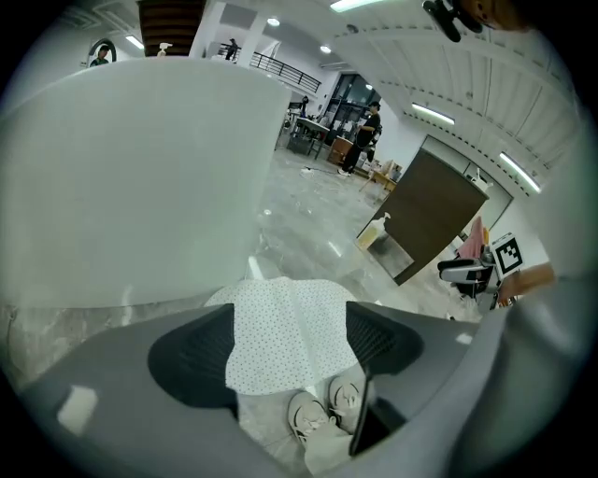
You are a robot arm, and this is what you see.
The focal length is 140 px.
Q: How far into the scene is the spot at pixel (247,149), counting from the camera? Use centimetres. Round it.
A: 19cm
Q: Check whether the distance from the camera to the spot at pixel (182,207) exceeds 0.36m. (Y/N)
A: N
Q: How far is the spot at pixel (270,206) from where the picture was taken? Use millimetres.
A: 956mm
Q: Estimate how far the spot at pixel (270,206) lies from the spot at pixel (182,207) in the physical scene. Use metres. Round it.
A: 0.78m
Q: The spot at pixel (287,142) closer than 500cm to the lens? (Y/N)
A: Y
